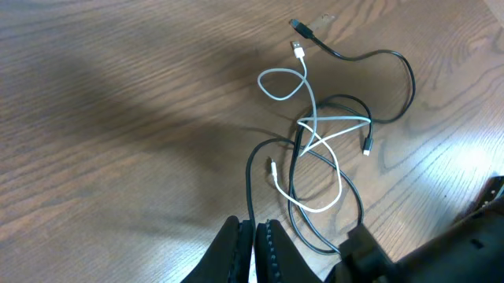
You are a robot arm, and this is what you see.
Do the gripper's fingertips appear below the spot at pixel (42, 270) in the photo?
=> No.
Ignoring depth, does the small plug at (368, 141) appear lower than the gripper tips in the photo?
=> No.
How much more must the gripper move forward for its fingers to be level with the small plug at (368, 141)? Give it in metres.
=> Looking down the gripper's axis, the fingertips are behind the small plug at (368, 141) by 0.294 metres.
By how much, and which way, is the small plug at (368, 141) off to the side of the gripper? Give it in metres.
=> Centering the tool tip on the small plug at (368, 141) calls for a sideways translation of 0.181 metres to the right.
